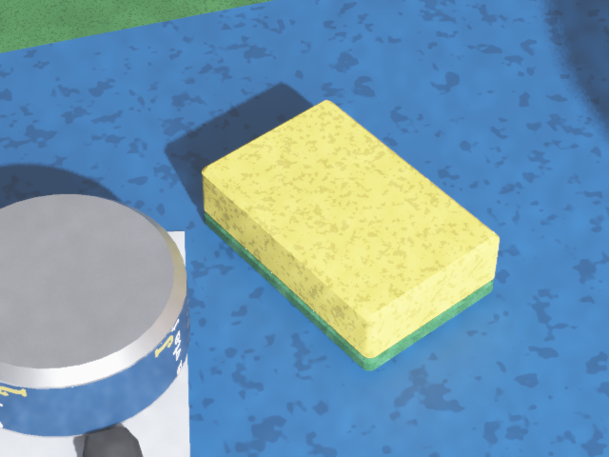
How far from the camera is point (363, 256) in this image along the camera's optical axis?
22.41 inches

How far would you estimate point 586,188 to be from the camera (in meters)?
0.633

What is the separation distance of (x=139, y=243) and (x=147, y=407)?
0.055 meters

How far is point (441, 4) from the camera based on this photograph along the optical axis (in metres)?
0.708

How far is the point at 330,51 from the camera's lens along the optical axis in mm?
686

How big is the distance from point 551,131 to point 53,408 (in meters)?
0.234

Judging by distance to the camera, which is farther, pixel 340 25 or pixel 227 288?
pixel 340 25

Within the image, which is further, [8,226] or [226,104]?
[226,104]

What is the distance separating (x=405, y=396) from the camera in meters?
0.564

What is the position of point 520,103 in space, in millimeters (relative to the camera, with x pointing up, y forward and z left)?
(50, 666, -86)

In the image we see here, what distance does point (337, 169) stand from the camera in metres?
0.598

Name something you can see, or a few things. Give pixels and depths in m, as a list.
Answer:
- sponge (349, 232): 0.577 m

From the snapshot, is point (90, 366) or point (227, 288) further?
point (227, 288)

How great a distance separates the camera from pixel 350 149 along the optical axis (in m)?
0.605

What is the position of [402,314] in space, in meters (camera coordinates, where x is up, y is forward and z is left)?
(-0.029, 0.561, -0.033)

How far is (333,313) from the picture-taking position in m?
0.569

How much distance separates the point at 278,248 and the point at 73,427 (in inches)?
3.72

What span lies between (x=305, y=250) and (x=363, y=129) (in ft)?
0.209
